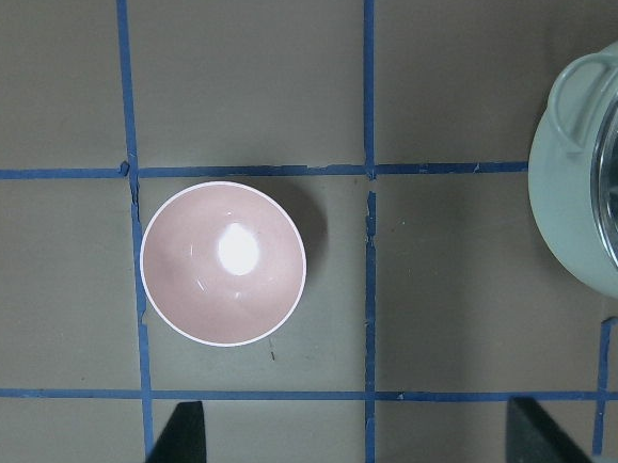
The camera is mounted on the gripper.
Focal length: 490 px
Locate the pink bowl and estimate the distance from the camera (cm). (Use None if it's out of view.) -> (222, 264), 50.1 cm
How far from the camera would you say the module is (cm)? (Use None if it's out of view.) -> None
